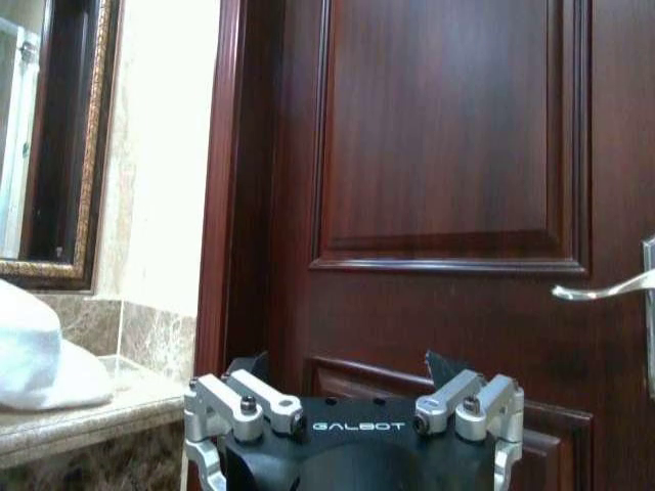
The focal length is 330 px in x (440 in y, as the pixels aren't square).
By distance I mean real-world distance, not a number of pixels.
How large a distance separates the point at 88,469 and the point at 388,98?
696 mm

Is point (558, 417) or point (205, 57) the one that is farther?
point (205, 57)

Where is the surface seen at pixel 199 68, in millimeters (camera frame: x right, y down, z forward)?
(-325, -335, 814)

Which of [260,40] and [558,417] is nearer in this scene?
[558,417]

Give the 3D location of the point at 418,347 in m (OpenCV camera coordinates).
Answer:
(0.136, 0.114, 0.523)

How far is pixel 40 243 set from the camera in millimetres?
1574

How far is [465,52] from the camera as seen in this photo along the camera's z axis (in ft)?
1.708

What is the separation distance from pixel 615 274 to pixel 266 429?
0.444 metres

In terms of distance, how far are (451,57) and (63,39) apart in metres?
1.992

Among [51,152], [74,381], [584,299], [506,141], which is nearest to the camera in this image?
[584,299]

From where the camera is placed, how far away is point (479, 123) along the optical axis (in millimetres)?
498

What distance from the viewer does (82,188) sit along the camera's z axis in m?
0.827

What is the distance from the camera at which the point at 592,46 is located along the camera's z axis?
0.423 metres

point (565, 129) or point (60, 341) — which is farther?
point (60, 341)

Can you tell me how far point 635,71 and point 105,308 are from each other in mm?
1097

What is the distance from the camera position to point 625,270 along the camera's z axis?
1.256ft

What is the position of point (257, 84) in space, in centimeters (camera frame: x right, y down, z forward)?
(-16.1, -27.1, 72.3)

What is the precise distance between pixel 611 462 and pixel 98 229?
1072 mm

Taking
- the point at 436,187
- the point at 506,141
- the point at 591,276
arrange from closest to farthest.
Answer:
the point at 591,276
the point at 506,141
the point at 436,187

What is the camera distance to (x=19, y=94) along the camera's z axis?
6.317 ft

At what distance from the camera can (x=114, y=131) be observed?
0.907 m

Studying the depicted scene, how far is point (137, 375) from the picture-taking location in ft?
2.374

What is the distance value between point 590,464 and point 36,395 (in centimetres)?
80.0
